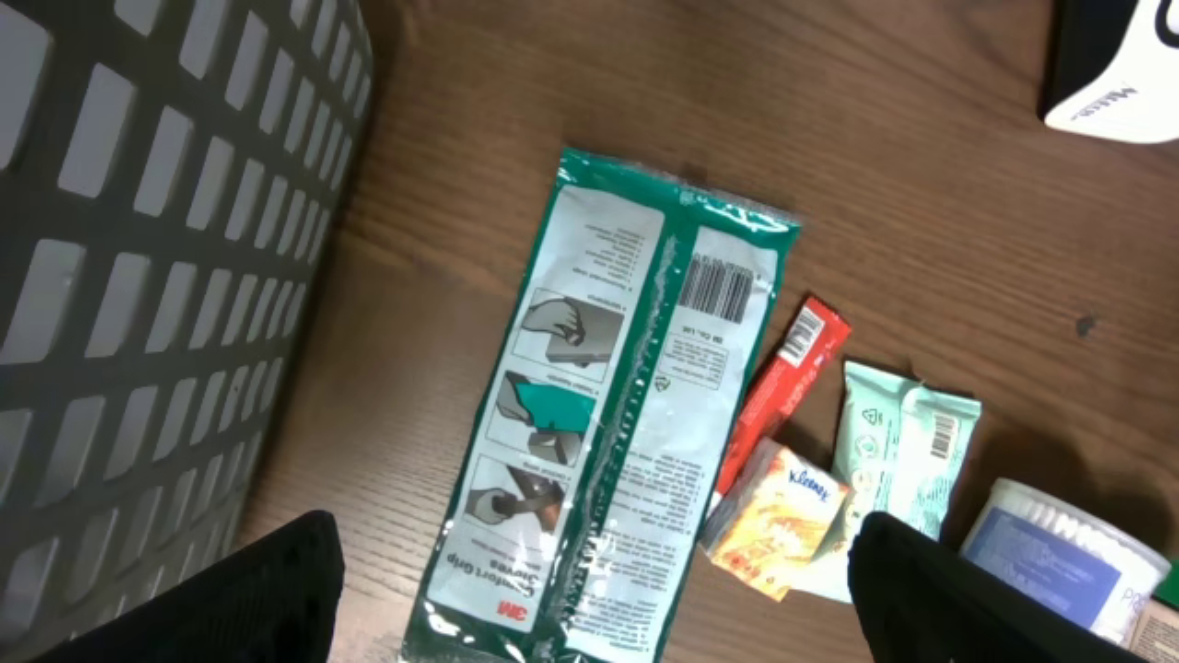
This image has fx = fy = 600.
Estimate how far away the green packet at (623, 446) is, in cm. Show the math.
Physical size ≈ 13.1 cm
Edge pixels: (483, 401), (715, 476)
Size in pixels = sqrt((715 - 483)^2 + (476 - 401)^2) = 244 px
Depth = focal length * physical size / size in pixels = 600 * 13.1 / 244 = 32.2 cm
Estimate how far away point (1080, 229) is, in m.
0.367
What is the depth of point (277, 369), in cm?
28.4
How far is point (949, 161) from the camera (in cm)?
36.1
